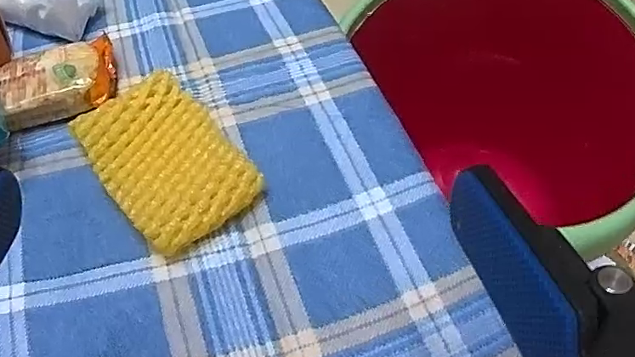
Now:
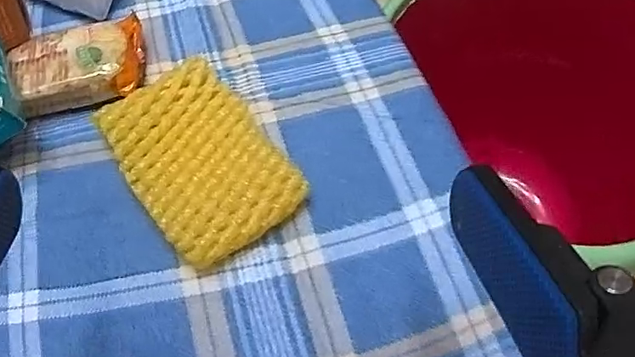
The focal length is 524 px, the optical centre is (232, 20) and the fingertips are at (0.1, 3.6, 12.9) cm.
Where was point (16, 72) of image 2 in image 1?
out of view
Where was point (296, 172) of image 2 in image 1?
[251, 167]
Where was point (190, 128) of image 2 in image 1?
[156, 133]
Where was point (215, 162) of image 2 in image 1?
[178, 160]
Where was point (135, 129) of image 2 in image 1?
[106, 135]
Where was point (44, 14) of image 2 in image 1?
[24, 38]
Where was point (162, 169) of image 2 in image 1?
[132, 168]
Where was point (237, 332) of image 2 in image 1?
[203, 312]
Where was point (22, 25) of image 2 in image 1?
[4, 47]
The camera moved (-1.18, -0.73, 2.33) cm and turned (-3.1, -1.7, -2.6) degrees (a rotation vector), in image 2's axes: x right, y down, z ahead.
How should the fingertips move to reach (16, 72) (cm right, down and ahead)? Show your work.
Match in image 1: out of view, so can't triangulate
Estimated depth ≈ 22.3 cm
Right of the camera ≈ -9.8 cm
Down from the camera ≈ 2.4 cm
From the fingertips = (right, down, depth) - fingertips = (-9.8, 2.4, 22.3) - (0.1, 3.6, 12.9) = (-9.9, -1.2, 9.4) cm
Between the fingers? no
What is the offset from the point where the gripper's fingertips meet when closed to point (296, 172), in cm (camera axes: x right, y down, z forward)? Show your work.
Match in image 1: (251, 167)
Lens distortion: small
Without the rotation = (251, 167) rotated by (3.1, 1.7, 2.6) degrees = (260, 138)
Shift in x = 260 - 296 = -36 px
Pixels from centre = 260 - 232 = 28 px
Depth = (focal length * move right - pixels from centre * move ahead) / shift = (524 * (-1.18) - 28 * 2.33) / (-36) = (-618.32 - 65.24) / (-36) = -683.56 / (-36) = 19.0 cm
Right of the camera ≈ 2.4 cm
Down from the camera ≈ 5.7 cm
From the fingertips = (right, down, depth) - fingertips = (2.4, 5.7, 19.0) - (0.1, 3.6, 12.9) = (2.3, 2.1, 6.1) cm
Between the fingers? no
